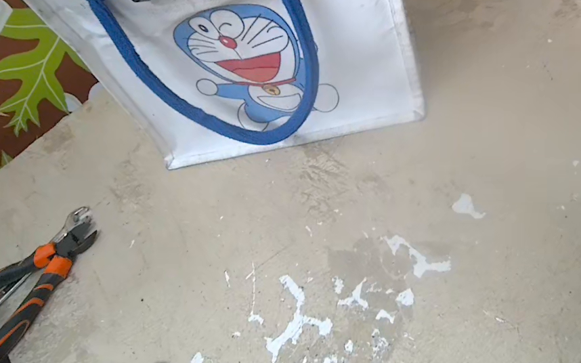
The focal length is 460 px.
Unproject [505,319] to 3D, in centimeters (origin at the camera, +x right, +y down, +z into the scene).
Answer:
(17.3, 10.3, 35.1)

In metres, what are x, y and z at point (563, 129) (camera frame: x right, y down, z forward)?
(0.273, -0.047, 0.413)

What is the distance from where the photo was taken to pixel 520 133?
1.409ft

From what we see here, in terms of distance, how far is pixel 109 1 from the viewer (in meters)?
0.38

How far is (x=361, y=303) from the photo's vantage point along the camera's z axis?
1.332 feet

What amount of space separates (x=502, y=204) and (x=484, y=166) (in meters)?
0.04

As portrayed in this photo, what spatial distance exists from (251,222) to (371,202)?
0.13 metres

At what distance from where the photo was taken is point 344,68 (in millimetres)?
448

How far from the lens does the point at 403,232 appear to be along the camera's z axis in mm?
426

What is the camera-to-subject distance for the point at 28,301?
534mm

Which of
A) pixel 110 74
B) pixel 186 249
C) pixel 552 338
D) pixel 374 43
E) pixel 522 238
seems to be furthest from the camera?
pixel 186 249

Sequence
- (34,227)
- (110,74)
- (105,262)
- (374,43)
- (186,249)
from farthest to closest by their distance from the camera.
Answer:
1. (34,227)
2. (105,262)
3. (186,249)
4. (110,74)
5. (374,43)

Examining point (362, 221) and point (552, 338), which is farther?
point (362, 221)

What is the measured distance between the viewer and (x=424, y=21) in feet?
1.87

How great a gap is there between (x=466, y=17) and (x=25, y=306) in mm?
579

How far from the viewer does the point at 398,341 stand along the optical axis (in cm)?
37.7

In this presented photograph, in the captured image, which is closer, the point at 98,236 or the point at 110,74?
the point at 110,74

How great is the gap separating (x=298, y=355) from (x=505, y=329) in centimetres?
17.2

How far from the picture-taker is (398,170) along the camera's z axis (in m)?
0.46

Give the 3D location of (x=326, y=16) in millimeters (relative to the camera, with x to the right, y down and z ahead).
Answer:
(33, -137, 395)

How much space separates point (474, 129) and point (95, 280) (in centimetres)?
42.8

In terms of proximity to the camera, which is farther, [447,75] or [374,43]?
[447,75]

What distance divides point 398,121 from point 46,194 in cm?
45.8
